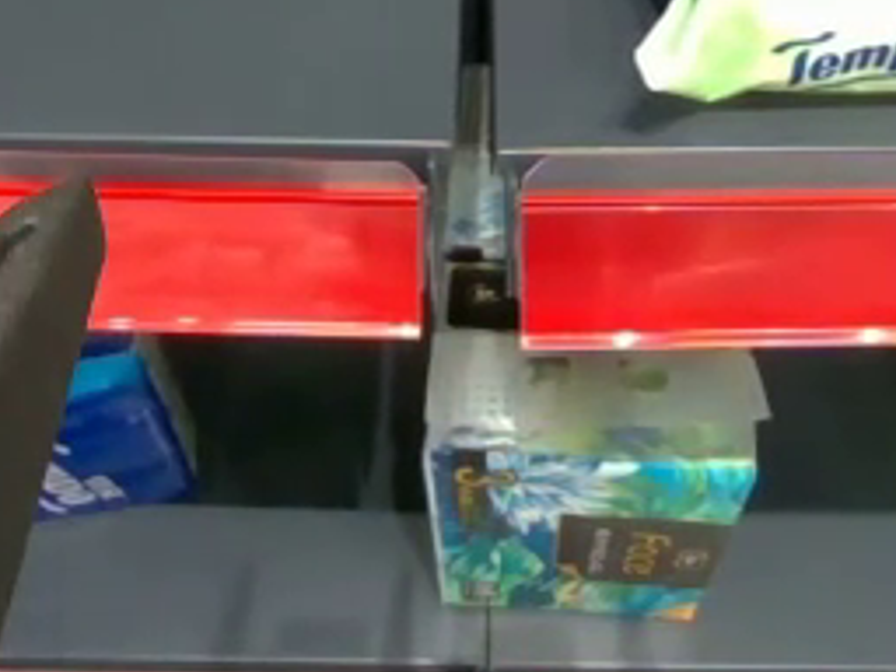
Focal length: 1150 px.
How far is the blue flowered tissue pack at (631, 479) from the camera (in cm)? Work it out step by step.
True span ≈ 13.1 cm
Edges: (427, 465), (751, 488)
Span in the image = √((751 − 427)² + (488 − 465)²) = 325 px
Distance from the camera = focal length × true span ÷ span in the image = 1150 × 13.1 ÷ 325 = 46.4 cm
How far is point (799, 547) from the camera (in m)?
0.619
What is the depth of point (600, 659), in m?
0.593
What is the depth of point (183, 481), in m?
0.634
